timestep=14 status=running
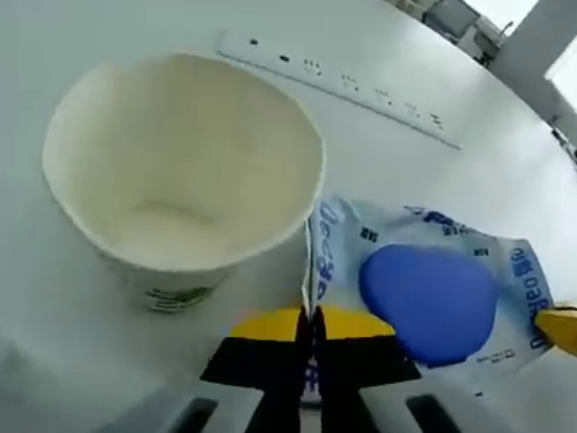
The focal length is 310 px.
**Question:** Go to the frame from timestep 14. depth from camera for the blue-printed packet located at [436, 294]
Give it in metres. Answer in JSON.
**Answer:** {"result_m": 0.160}

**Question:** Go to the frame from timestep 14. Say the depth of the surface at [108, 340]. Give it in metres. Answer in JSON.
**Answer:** {"result_m": 0.102}

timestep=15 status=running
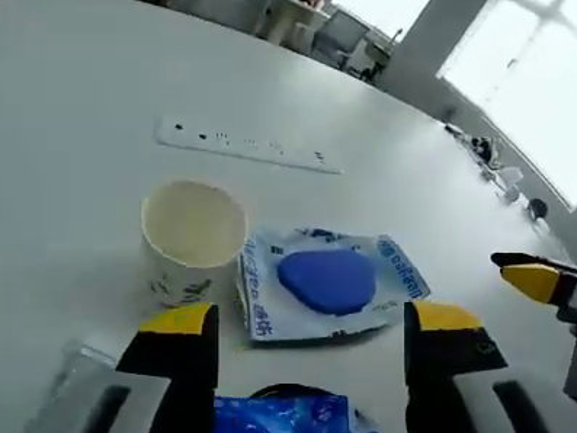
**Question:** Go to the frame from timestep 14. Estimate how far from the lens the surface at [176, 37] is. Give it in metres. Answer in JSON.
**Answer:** {"result_m": 0.213}

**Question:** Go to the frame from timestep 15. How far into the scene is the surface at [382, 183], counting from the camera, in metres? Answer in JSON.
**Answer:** {"result_m": 0.539}

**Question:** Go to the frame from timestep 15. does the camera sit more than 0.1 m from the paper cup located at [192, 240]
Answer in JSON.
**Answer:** {"result": true}

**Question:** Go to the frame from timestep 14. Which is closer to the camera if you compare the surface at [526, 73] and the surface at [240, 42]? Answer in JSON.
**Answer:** {"result": "surface at [240, 42]"}

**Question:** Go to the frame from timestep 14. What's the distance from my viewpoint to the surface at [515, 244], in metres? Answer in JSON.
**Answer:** {"result_m": 0.196}

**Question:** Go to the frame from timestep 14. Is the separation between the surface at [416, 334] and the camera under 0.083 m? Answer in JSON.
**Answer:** {"result": false}

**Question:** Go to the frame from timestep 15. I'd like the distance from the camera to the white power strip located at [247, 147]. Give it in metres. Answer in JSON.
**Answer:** {"result_m": 0.411}

